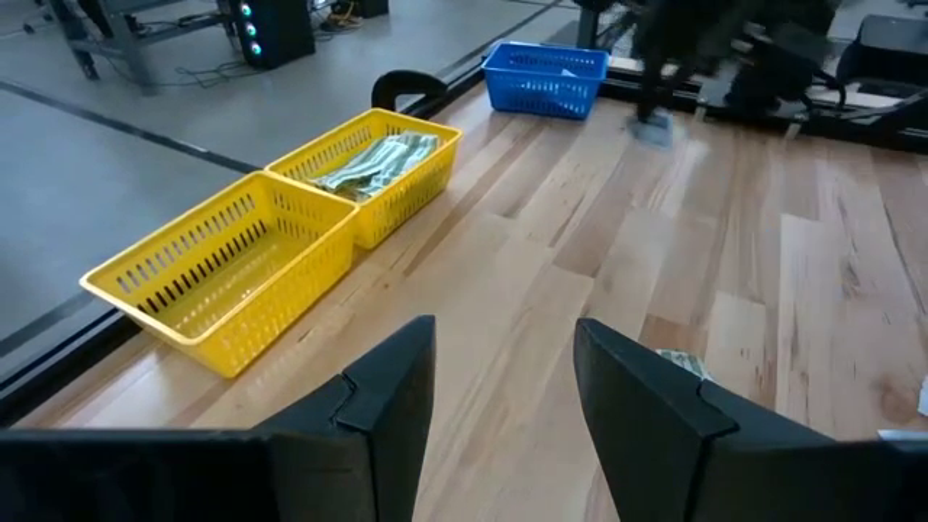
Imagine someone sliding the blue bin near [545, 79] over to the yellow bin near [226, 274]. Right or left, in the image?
left
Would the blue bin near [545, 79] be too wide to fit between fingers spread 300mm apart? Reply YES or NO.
NO
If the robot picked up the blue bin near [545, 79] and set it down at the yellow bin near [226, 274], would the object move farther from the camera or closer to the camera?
closer
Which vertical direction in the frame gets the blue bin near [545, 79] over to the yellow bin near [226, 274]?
down
